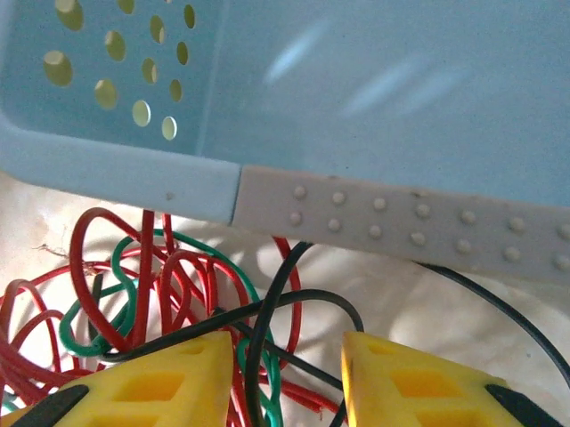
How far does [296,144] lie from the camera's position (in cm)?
14.3

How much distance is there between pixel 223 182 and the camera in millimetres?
60

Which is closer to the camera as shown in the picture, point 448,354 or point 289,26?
point 448,354

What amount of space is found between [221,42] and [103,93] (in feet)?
0.232

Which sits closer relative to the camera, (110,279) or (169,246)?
(169,246)

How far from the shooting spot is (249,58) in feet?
0.491

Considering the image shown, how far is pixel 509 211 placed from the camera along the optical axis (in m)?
0.050

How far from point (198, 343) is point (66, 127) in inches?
2.50

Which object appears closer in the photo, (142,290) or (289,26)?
(142,290)

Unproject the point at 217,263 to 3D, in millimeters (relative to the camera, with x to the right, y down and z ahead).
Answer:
(-27, 19, 142)

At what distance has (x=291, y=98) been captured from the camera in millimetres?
145

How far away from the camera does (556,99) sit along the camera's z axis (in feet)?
0.399

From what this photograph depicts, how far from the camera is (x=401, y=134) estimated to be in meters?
0.134

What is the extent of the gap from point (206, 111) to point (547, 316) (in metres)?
0.152

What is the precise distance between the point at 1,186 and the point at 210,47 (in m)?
0.137

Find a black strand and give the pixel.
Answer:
(254, 356)

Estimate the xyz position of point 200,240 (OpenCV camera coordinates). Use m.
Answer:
(-0.037, 0.010, 0.154)

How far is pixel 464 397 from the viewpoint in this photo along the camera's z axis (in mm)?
60
